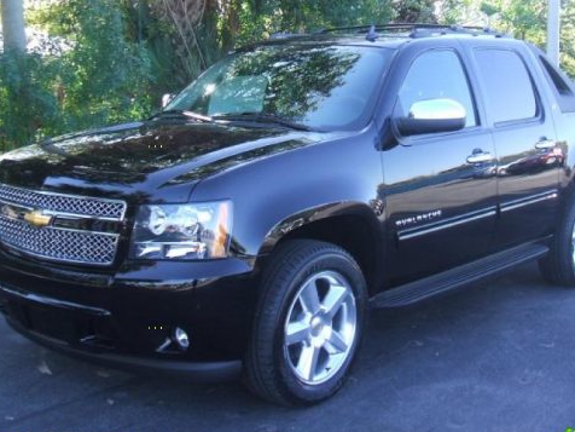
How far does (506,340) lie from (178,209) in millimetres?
2583

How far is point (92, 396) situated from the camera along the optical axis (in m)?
4.20

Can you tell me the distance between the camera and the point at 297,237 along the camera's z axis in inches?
159

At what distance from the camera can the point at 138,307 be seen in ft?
11.6

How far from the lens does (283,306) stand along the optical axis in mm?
3768

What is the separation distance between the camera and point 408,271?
465 centimetres

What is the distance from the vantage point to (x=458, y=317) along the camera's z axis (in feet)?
18.3

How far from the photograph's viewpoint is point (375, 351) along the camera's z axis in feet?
16.1

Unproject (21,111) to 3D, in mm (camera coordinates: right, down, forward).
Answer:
(-2403, -938, 7155)

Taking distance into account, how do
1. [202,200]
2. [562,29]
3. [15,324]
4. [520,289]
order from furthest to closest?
[562,29] → [520,289] → [15,324] → [202,200]

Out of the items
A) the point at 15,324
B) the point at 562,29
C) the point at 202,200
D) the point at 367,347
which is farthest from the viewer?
the point at 562,29

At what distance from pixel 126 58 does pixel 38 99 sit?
88 centimetres

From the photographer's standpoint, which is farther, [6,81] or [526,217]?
[6,81]

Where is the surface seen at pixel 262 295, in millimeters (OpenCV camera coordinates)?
(-116, 373, 3726)

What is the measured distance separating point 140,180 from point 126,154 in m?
0.44

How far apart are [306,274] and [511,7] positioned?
15.7 m

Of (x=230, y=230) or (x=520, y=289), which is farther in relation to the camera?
(x=520, y=289)

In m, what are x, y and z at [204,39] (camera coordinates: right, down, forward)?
(-0.99, -2.11, 9.47)

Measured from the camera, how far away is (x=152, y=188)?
3.57 m

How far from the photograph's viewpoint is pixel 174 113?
521 centimetres

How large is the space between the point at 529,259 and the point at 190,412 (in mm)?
2839

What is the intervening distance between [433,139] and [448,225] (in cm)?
54

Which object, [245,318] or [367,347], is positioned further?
[367,347]
